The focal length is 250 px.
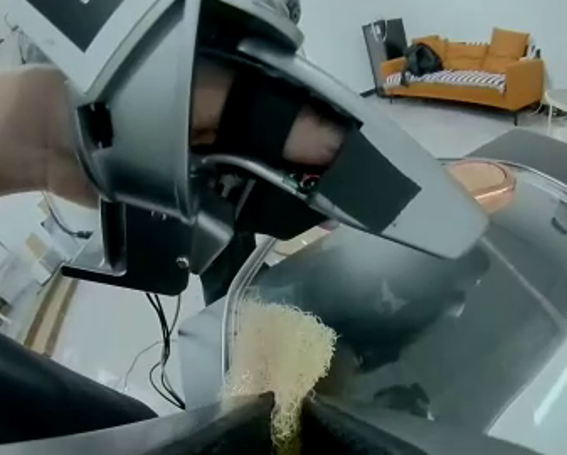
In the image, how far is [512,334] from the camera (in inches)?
4.06

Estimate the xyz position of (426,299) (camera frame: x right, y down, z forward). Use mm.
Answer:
(90, 42, 141)

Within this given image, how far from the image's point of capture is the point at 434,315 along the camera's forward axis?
5.16 inches

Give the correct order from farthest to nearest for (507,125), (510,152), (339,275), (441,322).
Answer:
(507,125) → (510,152) → (339,275) → (441,322)

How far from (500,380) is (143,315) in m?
1.849

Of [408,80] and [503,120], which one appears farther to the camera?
[408,80]

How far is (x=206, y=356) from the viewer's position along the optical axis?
0.547 feet

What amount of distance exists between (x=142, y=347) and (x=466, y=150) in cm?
256.7

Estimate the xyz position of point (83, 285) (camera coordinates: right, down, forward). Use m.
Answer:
(-2.240, 0.565, 2.381)

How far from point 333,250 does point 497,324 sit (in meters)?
0.129

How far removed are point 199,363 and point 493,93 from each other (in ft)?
8.908

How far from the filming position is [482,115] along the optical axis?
2.005m

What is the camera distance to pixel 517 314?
0.109 metres

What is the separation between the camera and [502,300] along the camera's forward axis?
0.388 feet

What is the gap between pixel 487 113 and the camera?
78.59 inches

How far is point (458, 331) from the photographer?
0.118 meters

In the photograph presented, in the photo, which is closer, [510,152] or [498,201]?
[498,201]

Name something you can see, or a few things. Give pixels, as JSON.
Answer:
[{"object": "pale scrubber", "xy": [280, 344]}]
